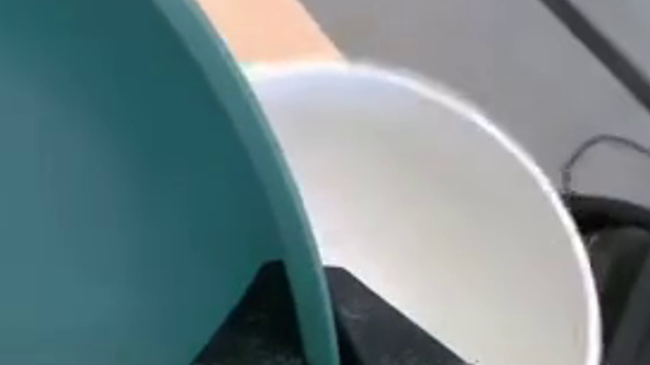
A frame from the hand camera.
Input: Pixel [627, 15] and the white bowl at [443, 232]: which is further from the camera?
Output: Pixel [627, 15]
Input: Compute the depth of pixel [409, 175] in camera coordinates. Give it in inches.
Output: 11.0 in
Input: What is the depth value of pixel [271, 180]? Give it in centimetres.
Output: 8.6 cm
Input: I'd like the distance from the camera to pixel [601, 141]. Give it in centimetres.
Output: 173.2 cm
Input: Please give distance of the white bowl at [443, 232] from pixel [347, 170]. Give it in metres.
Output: 0.040 m
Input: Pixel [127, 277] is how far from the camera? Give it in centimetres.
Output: 12.5 cm
